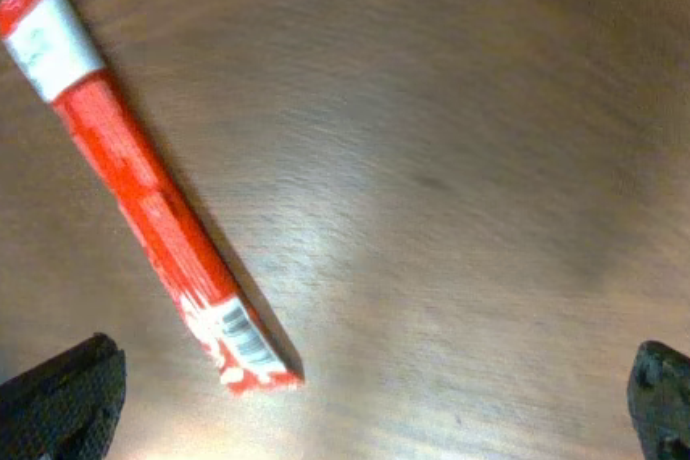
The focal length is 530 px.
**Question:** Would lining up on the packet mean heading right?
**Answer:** no

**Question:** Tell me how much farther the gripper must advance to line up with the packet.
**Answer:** 3.2 inches

